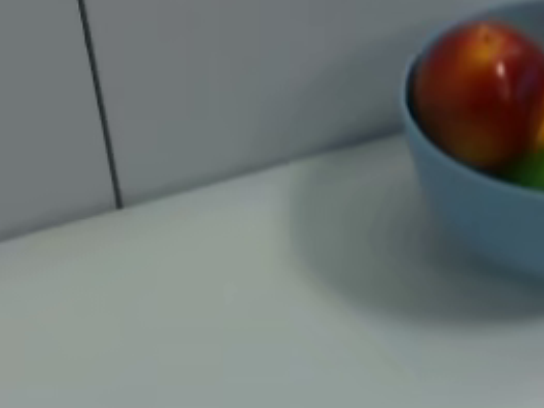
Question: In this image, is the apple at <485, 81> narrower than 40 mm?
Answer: No

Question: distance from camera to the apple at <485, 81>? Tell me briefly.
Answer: The estimated depth of the apple at <485, 81> from the camera is 0.657 m.

